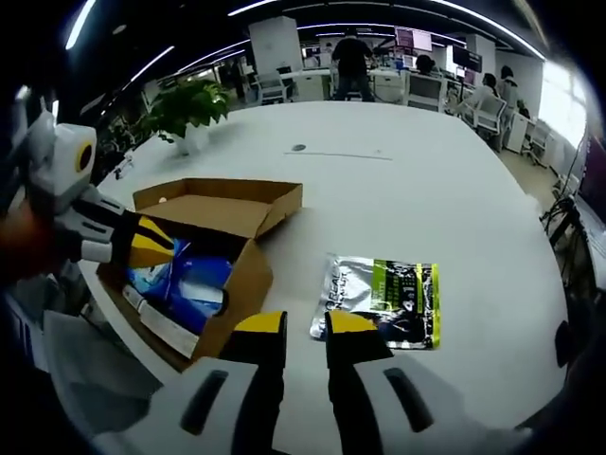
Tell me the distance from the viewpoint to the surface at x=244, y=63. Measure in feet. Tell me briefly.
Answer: Its depth is about 13.8 feet.
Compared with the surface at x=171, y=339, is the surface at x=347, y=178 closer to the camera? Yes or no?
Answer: No.
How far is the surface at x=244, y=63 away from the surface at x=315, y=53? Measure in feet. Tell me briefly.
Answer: They're about 6.7 feet apart.
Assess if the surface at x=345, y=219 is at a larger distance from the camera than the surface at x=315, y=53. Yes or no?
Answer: No.
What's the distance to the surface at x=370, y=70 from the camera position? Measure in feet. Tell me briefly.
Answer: Somewhere near 7.2 feet.
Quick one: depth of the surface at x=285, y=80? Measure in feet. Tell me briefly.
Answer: Its depth is about 9.1 feet.
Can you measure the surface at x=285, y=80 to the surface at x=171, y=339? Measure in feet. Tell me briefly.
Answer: About 12.1 feet.
